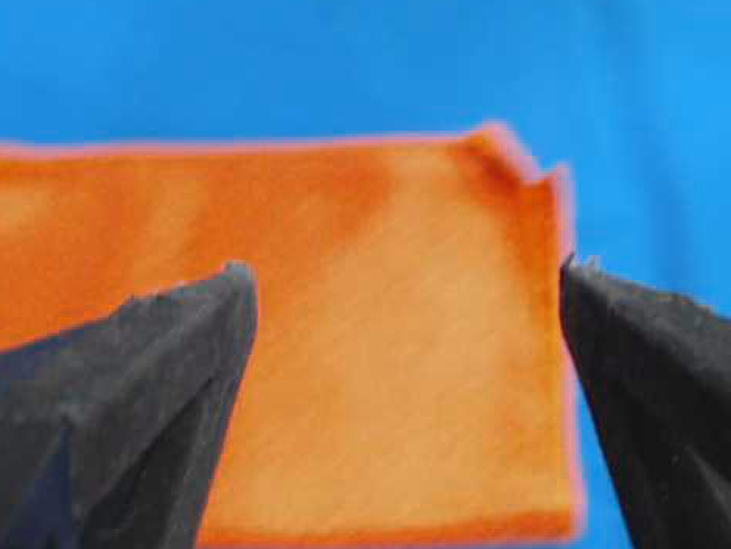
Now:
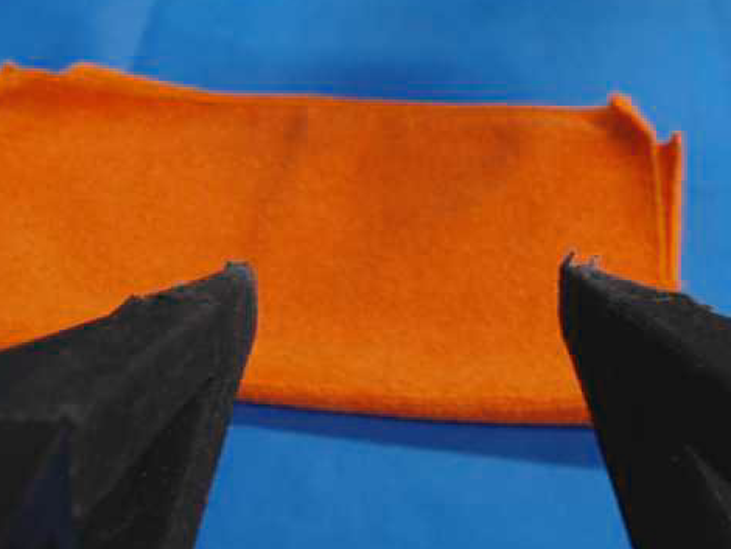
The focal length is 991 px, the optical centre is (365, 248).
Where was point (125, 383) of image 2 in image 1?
on the gripper
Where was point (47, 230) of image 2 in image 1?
out of view
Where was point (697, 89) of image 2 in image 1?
[580, 90]
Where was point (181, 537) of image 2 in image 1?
on the gripper
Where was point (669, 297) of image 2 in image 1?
on the gripper
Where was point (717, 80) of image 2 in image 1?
[602, 76]
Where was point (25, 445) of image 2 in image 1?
on the gripper
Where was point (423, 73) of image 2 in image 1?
[268, 97]
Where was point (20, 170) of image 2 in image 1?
out of view
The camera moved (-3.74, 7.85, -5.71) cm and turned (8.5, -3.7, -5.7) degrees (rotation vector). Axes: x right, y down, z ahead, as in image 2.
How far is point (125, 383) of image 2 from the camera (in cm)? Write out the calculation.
In image 1: it moves with the camera, so can't triangulate
Estimated depth: about 10.5 cm
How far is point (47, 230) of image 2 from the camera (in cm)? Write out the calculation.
In image 1: out of view, so can't triangulate
Estimated depth: about 40.9 cm
